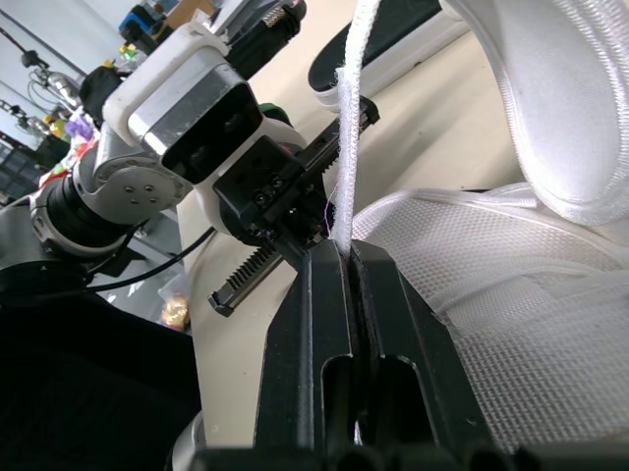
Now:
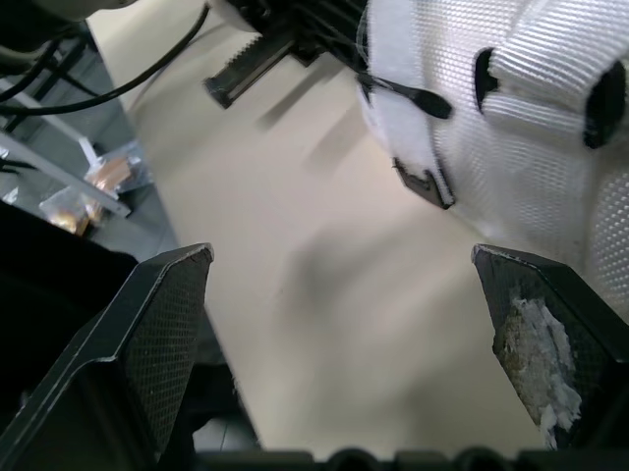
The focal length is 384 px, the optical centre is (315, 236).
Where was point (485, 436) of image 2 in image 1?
out of view
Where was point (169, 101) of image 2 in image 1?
[213, 268]
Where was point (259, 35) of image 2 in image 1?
[252, 254]
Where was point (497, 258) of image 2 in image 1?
on the gripper
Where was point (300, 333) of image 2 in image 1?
out of view
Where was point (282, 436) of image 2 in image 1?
out of view
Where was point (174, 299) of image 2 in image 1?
on the gripper
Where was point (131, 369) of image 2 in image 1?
on the gripper
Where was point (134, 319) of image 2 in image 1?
on the gripper
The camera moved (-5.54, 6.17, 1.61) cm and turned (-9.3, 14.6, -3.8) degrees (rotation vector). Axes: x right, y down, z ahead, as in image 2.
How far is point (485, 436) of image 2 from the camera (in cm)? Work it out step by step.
In image 1: out of view, so can't triangulate
Depth ≈ 10.0 cm
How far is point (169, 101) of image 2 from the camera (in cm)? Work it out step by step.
In image 1: (213, 268)
Lens distortion: small
With the camera's turn undone = (213, 268) rotated by (9.3, -14.6, 3.8) degrees = (98, 194)
Parallax in y = 194 - 101 = 93 px
Pixels from centre = 194 - 236 = -42 px
Depth = (focal length * move down - pixels from centre * move ahead) / parallax = (384 * 6.17 - (-42) * 1.61) / 93 = (2369.28 - (-67.62)) / 93 = 2436.9 / 93 = 26.2 cm
